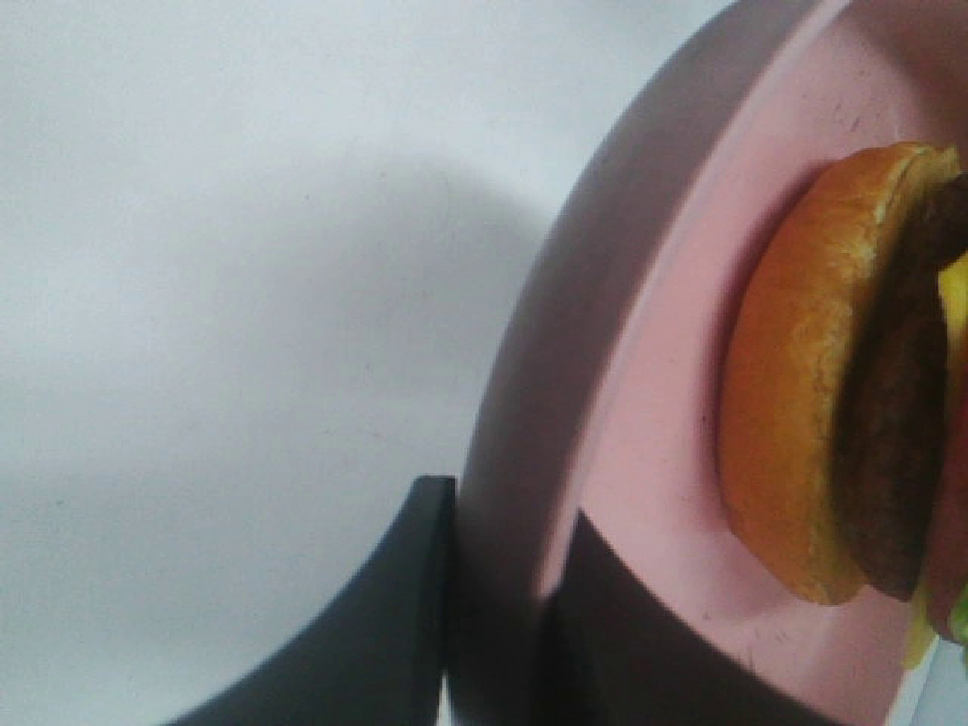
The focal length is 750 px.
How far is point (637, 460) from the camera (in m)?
0.133
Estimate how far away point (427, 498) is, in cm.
10.5
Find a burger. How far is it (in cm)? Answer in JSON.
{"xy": [802, 378], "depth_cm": 13.5}
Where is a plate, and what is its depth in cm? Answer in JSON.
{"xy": [666, 378], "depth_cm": 13.7}
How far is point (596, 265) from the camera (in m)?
0.079
